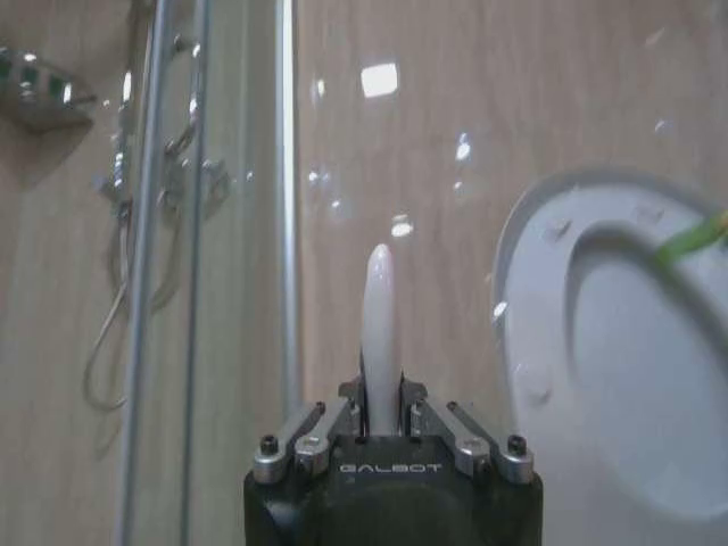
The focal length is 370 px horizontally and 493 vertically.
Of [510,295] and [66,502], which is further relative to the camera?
[66,502]

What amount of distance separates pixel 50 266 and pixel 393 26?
1145 millimetres

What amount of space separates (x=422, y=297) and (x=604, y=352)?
41.4 cm

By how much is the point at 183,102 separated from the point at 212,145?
0.064 m

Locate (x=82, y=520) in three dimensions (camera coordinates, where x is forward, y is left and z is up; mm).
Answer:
(882, 687, -443)

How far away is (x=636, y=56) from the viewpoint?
0.930 metres

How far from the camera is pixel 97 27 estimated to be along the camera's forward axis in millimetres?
1266

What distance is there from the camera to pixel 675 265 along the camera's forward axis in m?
0.524

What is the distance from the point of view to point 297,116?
1.085m

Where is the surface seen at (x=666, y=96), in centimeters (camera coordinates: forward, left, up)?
(88.8, -73.0, 32.9)

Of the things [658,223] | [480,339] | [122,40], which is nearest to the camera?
[658,223]

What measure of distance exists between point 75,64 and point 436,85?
3.980 ft

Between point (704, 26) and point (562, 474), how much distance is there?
1.000m

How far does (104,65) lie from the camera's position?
1214mm

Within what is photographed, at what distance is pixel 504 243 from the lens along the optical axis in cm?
60.9

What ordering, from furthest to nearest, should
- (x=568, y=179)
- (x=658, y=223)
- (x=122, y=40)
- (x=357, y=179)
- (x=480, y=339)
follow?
(x=122, y=40)
(x=357, y=179)
(x=480, y=339)
(x=568, y=179)
(x=658, y=223)

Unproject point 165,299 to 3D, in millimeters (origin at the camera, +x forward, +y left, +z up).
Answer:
(477, 262, -23)

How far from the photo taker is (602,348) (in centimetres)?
55.0

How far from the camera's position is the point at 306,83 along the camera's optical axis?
1.129 m

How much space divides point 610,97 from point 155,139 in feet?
3.330

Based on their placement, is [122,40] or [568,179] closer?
[568,179]

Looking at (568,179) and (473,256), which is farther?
(473,256)

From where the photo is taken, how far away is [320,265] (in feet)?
3.199
